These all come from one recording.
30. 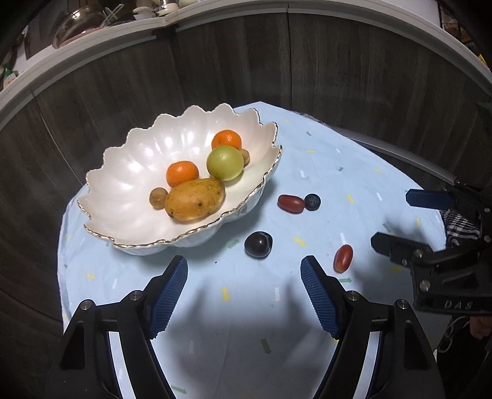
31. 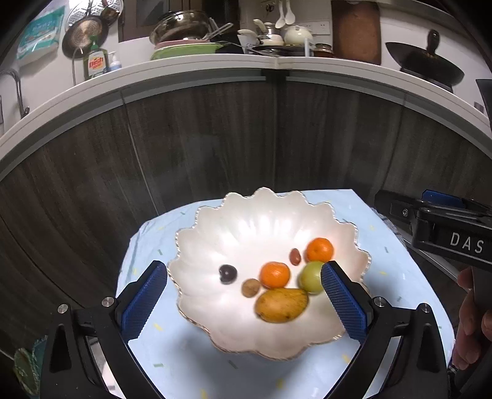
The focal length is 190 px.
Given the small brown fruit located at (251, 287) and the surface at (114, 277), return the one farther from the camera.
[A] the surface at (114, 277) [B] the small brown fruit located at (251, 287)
A
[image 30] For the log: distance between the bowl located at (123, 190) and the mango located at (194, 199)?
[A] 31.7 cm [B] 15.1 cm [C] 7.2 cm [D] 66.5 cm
B
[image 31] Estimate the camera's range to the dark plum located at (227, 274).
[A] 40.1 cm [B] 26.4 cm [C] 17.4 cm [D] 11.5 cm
B
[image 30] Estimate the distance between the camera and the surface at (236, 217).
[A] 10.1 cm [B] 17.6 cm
B
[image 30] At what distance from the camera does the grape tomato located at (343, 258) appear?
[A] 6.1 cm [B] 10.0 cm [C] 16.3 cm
C
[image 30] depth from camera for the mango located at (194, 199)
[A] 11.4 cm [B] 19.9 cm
B
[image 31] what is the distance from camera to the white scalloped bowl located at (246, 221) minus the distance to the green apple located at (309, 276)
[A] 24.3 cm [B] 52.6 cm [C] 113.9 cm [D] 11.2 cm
D
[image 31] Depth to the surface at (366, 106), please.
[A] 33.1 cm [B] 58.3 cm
A
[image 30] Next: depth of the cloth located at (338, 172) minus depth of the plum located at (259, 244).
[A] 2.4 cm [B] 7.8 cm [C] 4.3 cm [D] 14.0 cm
B
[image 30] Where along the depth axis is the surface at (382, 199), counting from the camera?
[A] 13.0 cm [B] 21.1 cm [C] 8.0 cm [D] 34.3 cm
B
